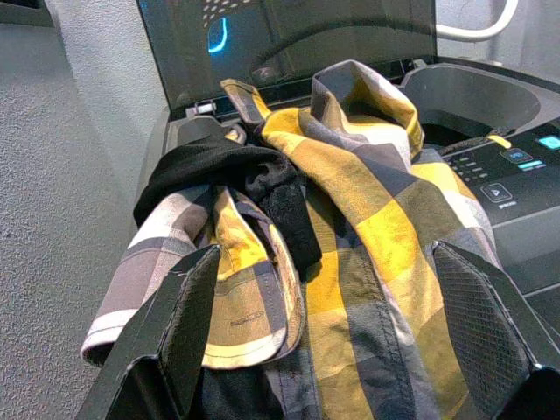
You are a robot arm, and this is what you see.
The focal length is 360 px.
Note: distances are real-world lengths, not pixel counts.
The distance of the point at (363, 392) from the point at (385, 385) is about 1.2 centimetres.
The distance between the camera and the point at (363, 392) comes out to 18.2 centimetres.
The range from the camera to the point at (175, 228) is 18.4 centimetres.
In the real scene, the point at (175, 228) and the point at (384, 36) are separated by 49.5 centimetres, point to point.
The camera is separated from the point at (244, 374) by 17.9 centimetres.
